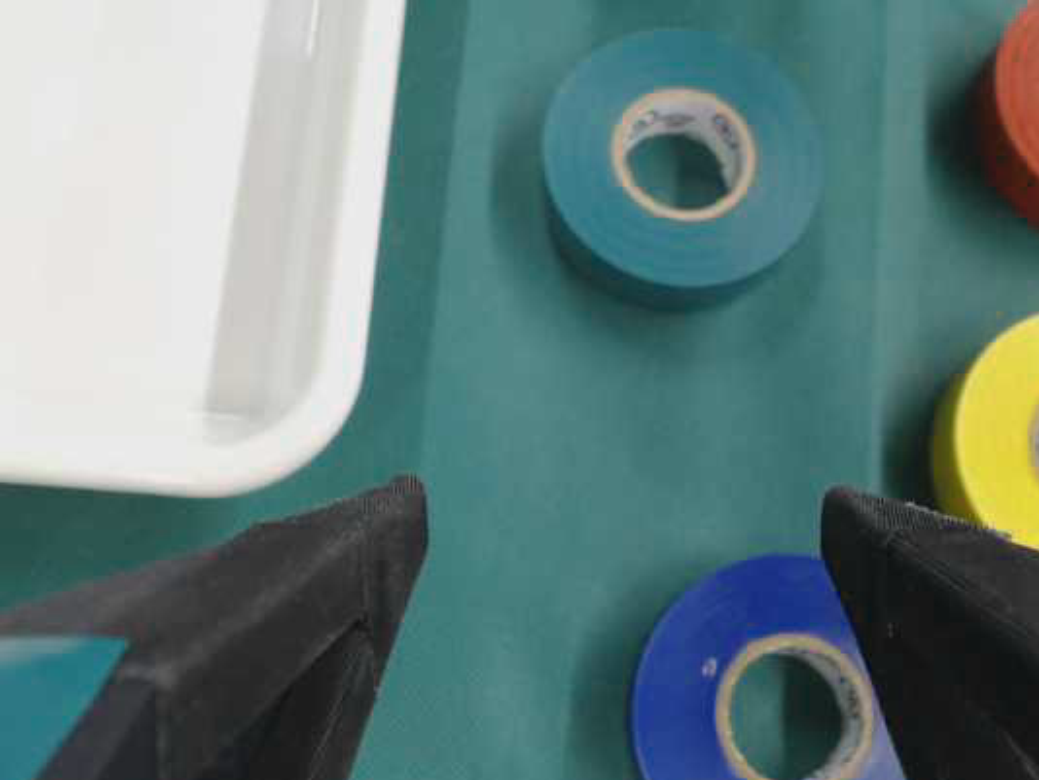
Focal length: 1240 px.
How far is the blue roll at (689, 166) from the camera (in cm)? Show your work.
Real size ≈ 7.2 cm
Endpoints: (548, 184), (822, 150)
Apparent size = √((822 - 548)² + (184 - 150)²) = 276 px
Distance from the camera = focal length × real size / apparent size = 1240 × 7.2 / 276 = 32.3 cm
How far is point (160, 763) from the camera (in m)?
0.092
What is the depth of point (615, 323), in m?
0.320
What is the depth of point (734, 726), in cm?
29.6
